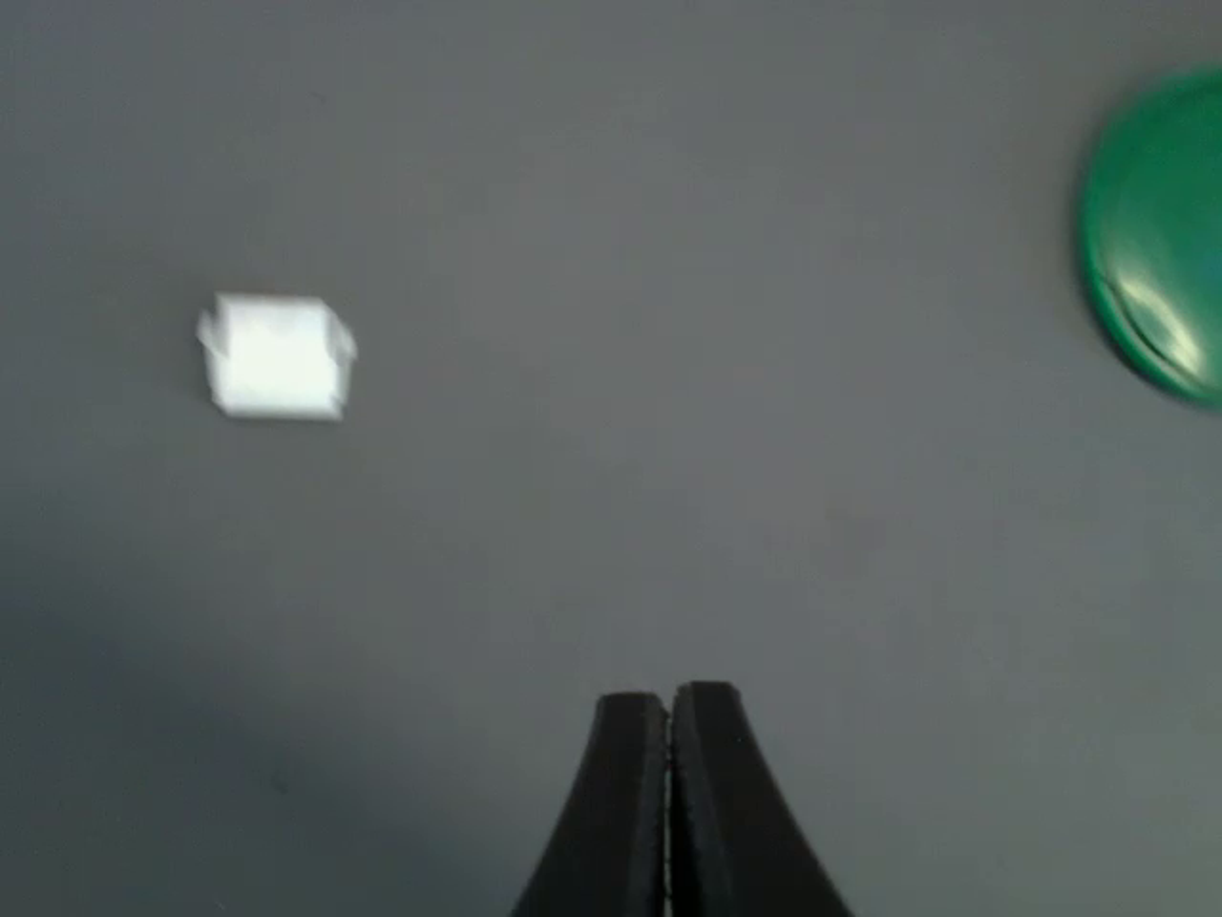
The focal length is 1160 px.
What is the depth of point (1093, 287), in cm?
30.5
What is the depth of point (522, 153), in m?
0.279
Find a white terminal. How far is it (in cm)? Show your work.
Pixel: (279, 360)
Opposite edges: (205, 354), (354, 360)
Apparent size = √((354 - 205)² + (360 - 354)²) = 149 px
True size ≈ 3.2 cm
Distance from the camera = focal length × true size / apparent size = 1160 × 3.2 / 149 = 24.9 cm
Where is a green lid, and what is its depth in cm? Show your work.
Pixel: (1159, 232)
Opposite edges: (1148, 88), (1148, 381)
Apparent size = 381 - 88 = 293 px
True size ≈ 7.8 cm
Distance from the camera = focal length × true size / apparent size = 1160 × 7.8 / 293 = 30.9 cm
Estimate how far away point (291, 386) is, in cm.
26.0
